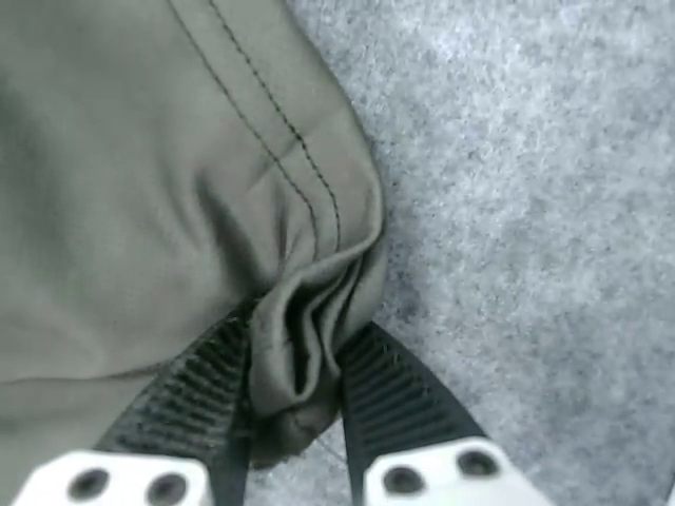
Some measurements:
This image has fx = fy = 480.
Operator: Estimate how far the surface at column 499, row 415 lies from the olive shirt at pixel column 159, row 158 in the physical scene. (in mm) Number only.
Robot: 111
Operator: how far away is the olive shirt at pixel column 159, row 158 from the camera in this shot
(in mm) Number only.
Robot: 117
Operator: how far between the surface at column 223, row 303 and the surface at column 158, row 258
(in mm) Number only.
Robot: 19
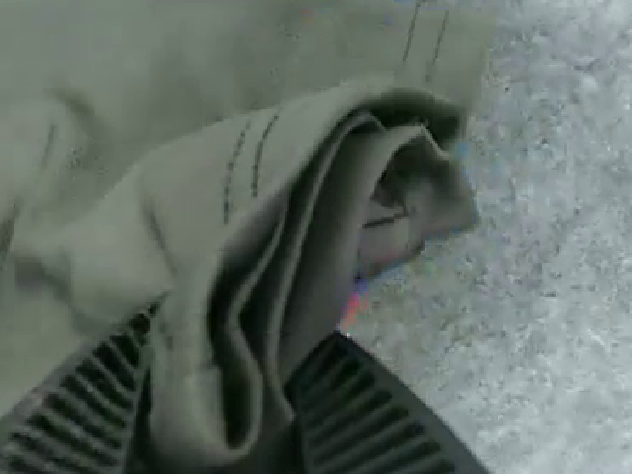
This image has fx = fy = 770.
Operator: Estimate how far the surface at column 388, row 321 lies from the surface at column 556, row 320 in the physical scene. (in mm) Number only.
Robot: 56
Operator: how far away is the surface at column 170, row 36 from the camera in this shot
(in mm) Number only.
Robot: 203
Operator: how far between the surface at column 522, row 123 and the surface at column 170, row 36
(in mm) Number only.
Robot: 124
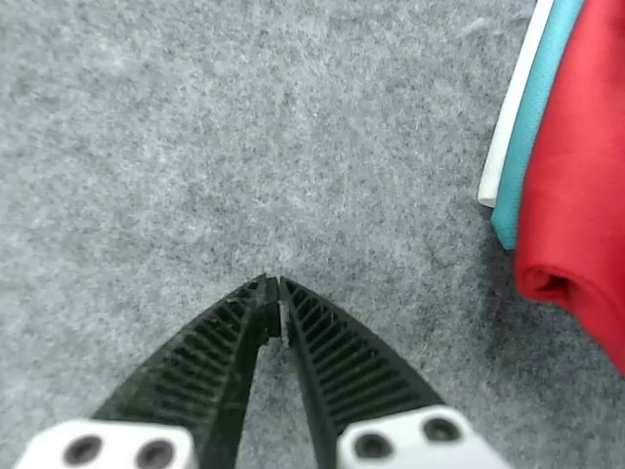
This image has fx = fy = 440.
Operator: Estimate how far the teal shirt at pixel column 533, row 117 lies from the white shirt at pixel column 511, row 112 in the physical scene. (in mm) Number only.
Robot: 16
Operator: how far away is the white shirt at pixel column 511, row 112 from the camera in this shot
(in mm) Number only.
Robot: 151
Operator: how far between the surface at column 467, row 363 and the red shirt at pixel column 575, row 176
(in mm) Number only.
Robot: 71
